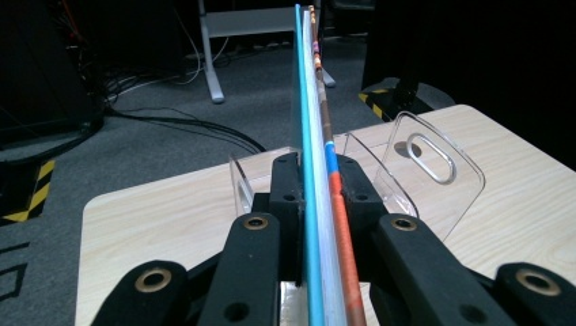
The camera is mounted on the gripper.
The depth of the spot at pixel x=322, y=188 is 83 mm.
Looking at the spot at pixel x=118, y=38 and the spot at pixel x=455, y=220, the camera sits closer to the spot at pixel x=455, y=220.
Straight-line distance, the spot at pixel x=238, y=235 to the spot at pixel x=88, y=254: 410 mm.
